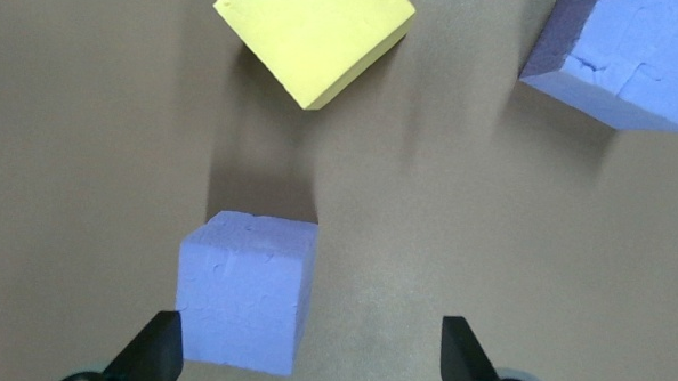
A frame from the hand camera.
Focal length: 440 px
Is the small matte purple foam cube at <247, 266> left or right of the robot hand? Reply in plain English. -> Relative to the gripper, the small matte purple foam cube at <247, 266> is on the left.
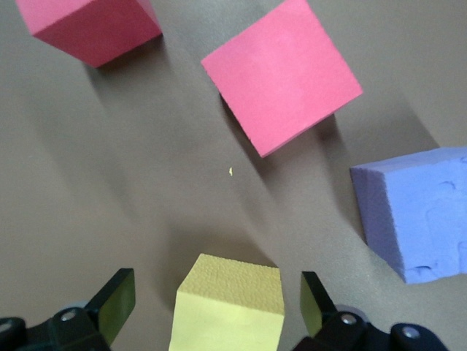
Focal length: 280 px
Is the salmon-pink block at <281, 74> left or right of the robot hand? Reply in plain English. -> Relative to the gripper, the salmon-pink block at <281, 74> is on the right.
